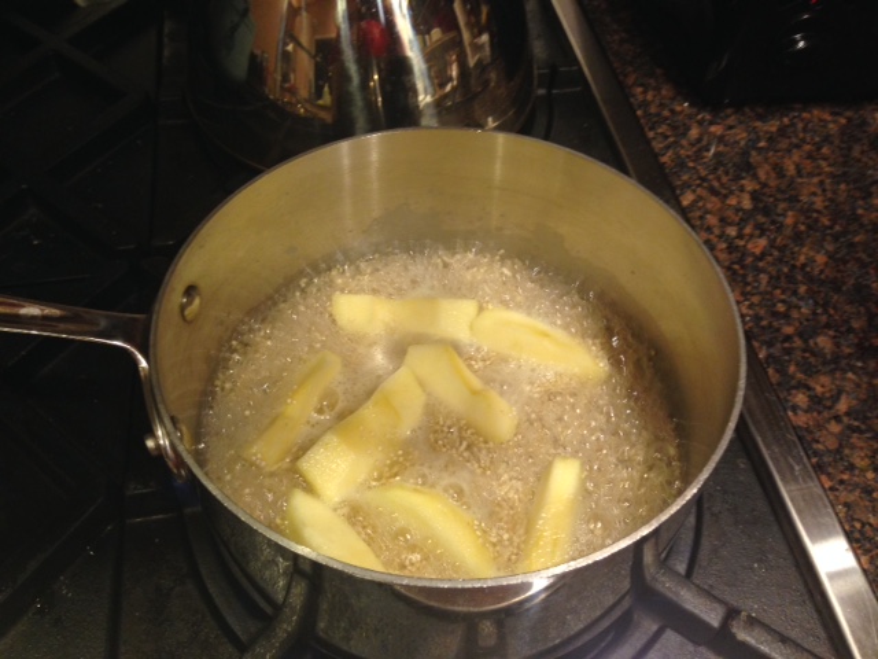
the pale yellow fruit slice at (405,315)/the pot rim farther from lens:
the pale yellow fruit slice
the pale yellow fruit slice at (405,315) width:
15 millimetres
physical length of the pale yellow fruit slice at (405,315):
58 millimetres
